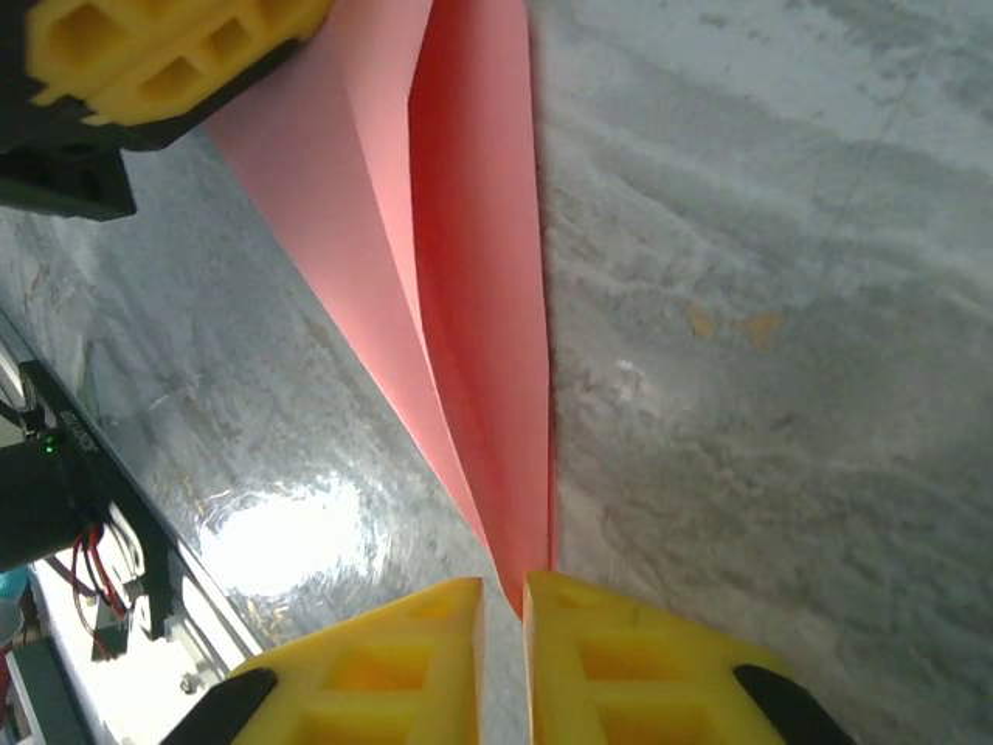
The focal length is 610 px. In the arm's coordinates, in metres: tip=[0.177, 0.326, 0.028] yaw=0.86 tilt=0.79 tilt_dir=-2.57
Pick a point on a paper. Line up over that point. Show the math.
Paper: pixel (380, 151)
Going straight down, the gripper lands at: (556, 569)
Error right in the picture ≈ -0.038 m
Error up in the picture ≈ 0.070 m
Picture right, in the arm's axes = (cos(yaw), sin(yaw)) = (cos(0.86), sin(0.86)) = (0.652, 0.758)
Picture up, in the arm's axes = (-sin(yaw), cos(yaw)) = (-0.758, 0.652)
Move = error right · picture right + error up · picture up = -0.038 · (0.652, 0.758) + 0.070 · (-0.758, 0.652) = (-0.078, 0.017) m
Target = tip + move = (0.177, 0.326) + (-0.078, 0.017) = (0.099, 0.343) m
Distance to move = √((-0.078)² + 0.017²) = 0.080 m
Lined up before the move (within 0.02 m)? 0.080 ≥ 0.02, so no
